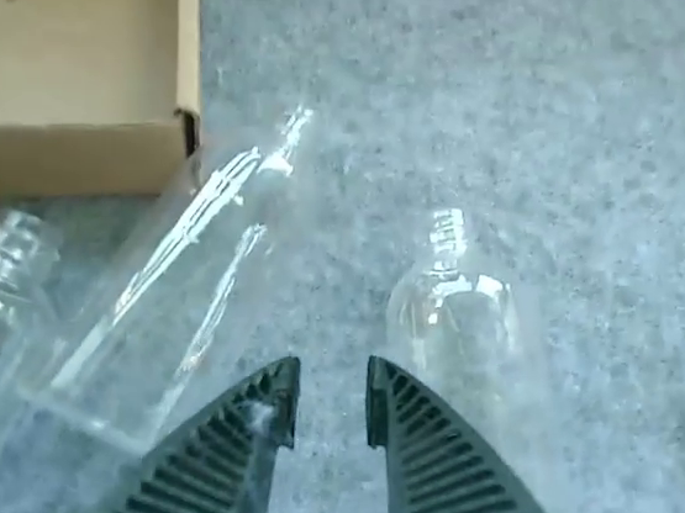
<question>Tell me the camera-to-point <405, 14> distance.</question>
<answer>241 mm.</answer>
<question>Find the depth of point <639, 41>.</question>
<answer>256 mm.</answer>
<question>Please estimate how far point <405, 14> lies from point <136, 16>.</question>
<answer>109 mm.</answer>
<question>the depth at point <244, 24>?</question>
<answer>225 mm.</answer>
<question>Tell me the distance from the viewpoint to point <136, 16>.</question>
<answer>217 mm.</answer>
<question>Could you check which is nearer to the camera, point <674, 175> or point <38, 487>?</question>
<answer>Point <38, 487>.</answer>
